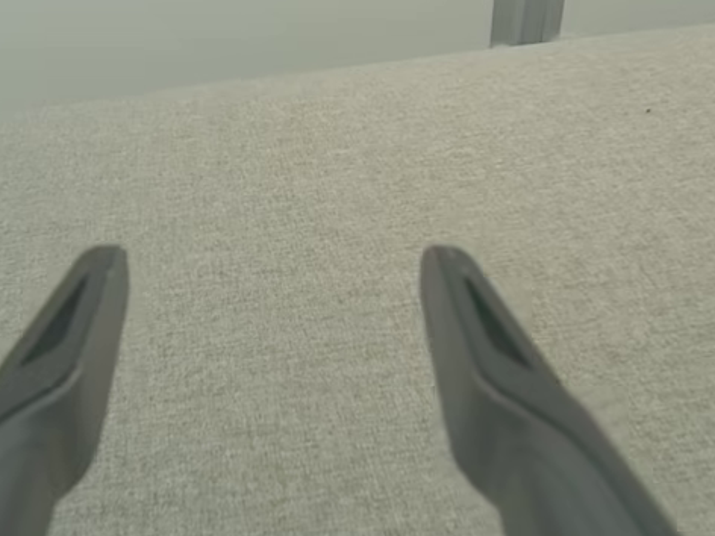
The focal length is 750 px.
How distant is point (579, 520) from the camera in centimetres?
7.3

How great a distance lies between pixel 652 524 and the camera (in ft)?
0.24

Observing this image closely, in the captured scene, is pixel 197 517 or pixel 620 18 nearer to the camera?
pixel 197 517

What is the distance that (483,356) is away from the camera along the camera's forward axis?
0.09 metres

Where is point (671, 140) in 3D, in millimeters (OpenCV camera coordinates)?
(131, -55, 331)

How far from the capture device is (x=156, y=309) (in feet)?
0.82

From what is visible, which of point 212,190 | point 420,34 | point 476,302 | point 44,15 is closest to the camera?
point 476,302

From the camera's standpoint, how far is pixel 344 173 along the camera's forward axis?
31.6cm

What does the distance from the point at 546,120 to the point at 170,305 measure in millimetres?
197

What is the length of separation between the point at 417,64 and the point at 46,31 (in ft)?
1.29

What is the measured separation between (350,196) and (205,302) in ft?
0.27

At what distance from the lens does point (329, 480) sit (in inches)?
7.92

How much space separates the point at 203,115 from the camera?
37.4cm

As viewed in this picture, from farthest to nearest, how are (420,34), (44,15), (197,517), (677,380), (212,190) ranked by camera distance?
(420,34), (44,15), (212,190), (677,380), (197,517)

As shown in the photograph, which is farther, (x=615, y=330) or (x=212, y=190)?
(x=212, y=190)

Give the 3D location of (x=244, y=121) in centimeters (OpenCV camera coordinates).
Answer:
(-5.6, -7.4, 36.3)

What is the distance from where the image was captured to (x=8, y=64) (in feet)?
2.11

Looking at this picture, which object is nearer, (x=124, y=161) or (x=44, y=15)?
(x=124, y=161)

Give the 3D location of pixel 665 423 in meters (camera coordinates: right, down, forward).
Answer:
(0.082, 0.042, 0.216)

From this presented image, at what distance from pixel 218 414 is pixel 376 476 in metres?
0.05

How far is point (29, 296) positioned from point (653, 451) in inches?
8.07

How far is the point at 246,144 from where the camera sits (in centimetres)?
34.1
